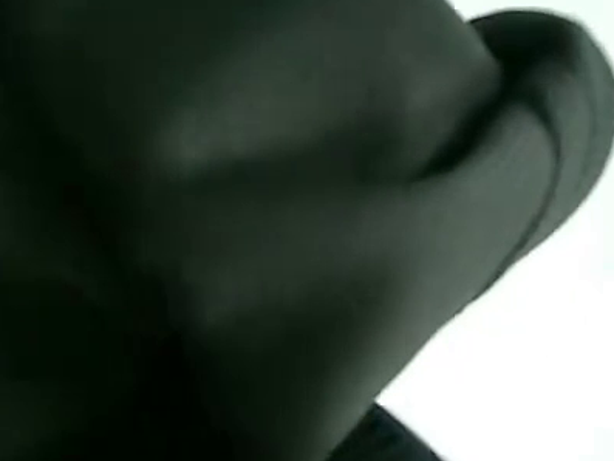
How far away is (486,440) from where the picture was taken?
0.697 ft

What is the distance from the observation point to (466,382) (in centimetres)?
21.3

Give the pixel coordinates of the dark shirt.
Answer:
[119,220]

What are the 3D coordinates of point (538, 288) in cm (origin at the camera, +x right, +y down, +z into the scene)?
(7.2, 1.8, 22.6)

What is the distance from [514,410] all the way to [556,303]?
1.43 inches

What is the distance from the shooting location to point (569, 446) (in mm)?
223

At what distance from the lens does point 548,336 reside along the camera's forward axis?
0.225 meters

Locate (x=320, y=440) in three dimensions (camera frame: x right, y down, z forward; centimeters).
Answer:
(0.2, 3.3, 11.0)

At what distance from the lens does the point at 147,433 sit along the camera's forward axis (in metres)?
0.107

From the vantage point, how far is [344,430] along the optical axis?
0.112 m

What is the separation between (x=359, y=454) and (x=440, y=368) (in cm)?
11.0

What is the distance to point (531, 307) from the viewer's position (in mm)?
224

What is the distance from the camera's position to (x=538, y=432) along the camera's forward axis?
22.0cm
